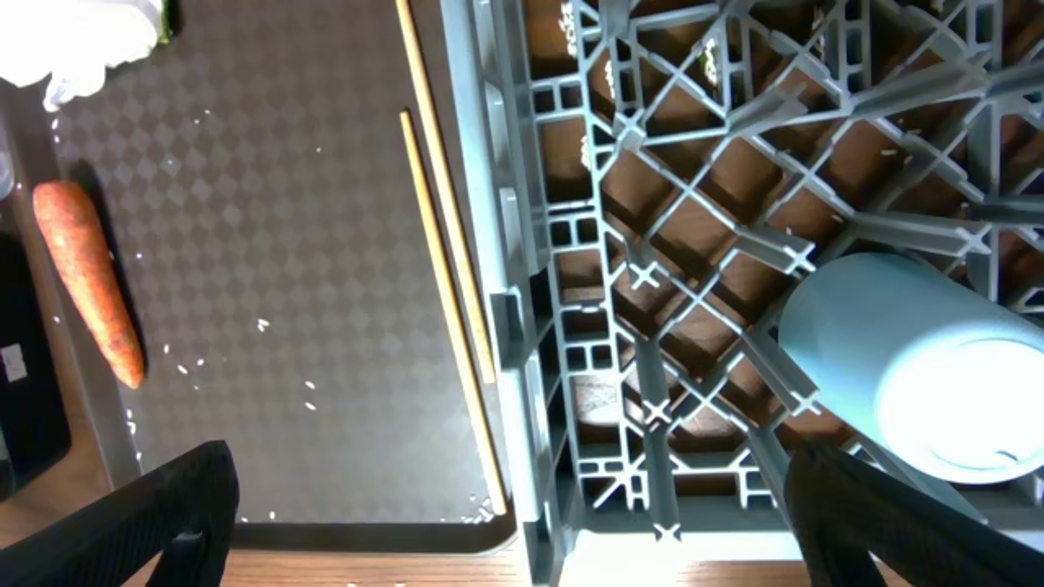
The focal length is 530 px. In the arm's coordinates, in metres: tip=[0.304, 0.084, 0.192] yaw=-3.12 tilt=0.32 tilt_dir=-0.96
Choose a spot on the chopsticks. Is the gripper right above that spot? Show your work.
Chopsticks: pixel (436, 248)
Spot straight below the gripper: (583, 299)
Offset right in the image ≈ -0.083 m
Offset up in the image ≈ 0.024 m
Image right, in the arm's axes = (cos(yaw), sin(yaw)) = (cos(-3.12), sin(-3.12)) = (-1.000, -0.022)
Image up, in the arm's axes = (-sin(yaw), cos(yaw)) = (0.022, -1.000)
Move = offset right × image right + offset up × image up = -0.083 × (-1.000, -0.022) + 0.024 × (0.022, -1.000) = (0.084, -0.022) m
New position = tip + move = (0.304, 0.084) + (0.084, -0.022) = (0.388, 0.062) m
Length of the move = √(0.084² + (-0.022)²) = 0.087 m
Lined up (within 0.02 m)? 0.087 ≥ 0.02, so no
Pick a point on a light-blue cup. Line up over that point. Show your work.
Light-blue cup: pixel (930, 383)
Spot straight below the gripper: (583, 299)
Offset right in the image ≈ 0.117 m
Offset up in the image ≈ -0.007 m
Image right, in the arm's axes = (cos(yaw), sin(yaw)) = (cos(-3.12), sin(-3.12)) = (-1.000, -0.022)
Image up, in the arm's axes = (-sin(yaw), cos(yaw)) = (0.022, -1.000)
Move = offset right × image right + offset up × image up = 0.117 × (-1.000, -0.022) + (-0.007) × (0.022, -1.000) = (-0.117, 0.004) m
New position = tip + move = (0.304, 0.084) + (-0.117, 0.004) = (0.187, 0.088) m
Length of the move = √((-0.117)² + 0.004²) = 0.117 m
Lined up already (within 0.02 m)? 0.117 ≥ 0.02, so no
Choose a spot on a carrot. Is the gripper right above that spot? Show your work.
Carrot: pixel (90, 269)
Spot straight below the gripper: (583, 299)
Offset right in the image ≈ -0.301 m
Offset up in the image ≈ 0.008 m
Image right, in the arm's axes = (cos(yaw), sin(yaw)) = (cos(-3.12), sin(-3.12)) = (-1.000, -0.022)
Image up, in the arm's axes = (-sin(yaw), cos(yaw)) = (0.022, -1.000)
Move = offset right × image right + offset up × image up = -0.301 × (-1.000, -0.022) + 0.008 × (0.022, -1.000) = (0.301, -0.001) m
New position = tip + move = (0.304, 0.084) + (0.301, -0.001) = (0.605, 0.083) m
Length of the move = √(0.301² + (-0.001)²) = 0.301 m
Lined up (within 0.02 m)? 0.301 ≥ 0.02, so no
